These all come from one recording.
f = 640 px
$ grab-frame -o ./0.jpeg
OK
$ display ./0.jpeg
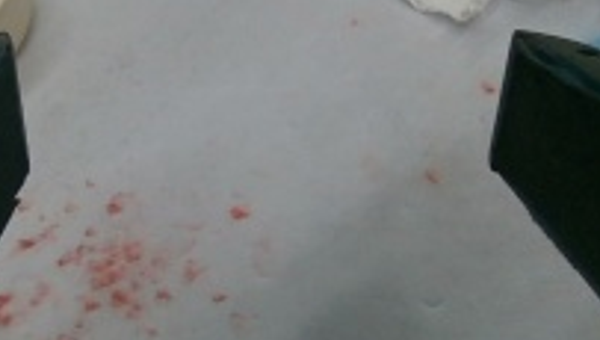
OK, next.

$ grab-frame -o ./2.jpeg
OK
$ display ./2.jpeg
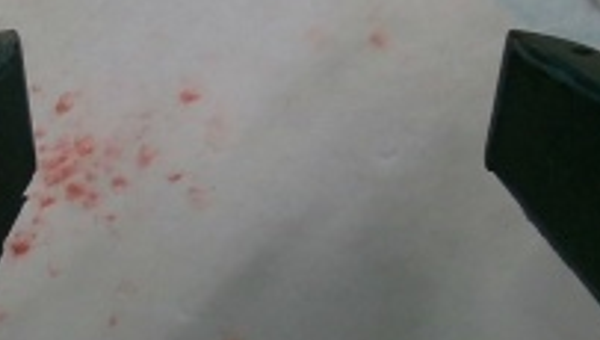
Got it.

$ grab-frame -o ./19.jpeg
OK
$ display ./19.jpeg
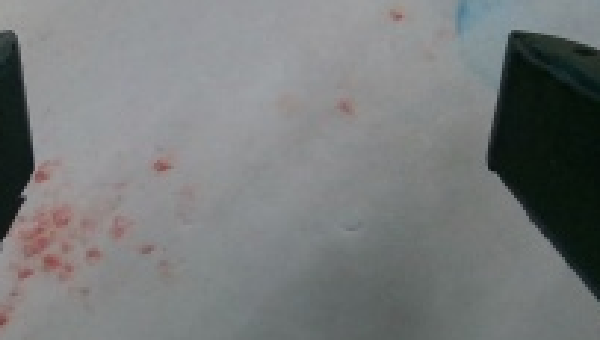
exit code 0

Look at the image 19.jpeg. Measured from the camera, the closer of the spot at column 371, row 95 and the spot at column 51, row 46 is the spot at column 371, row 95.
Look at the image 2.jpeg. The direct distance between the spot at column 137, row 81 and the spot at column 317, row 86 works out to 45 mm.
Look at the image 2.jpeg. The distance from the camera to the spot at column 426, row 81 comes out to 143 mm.
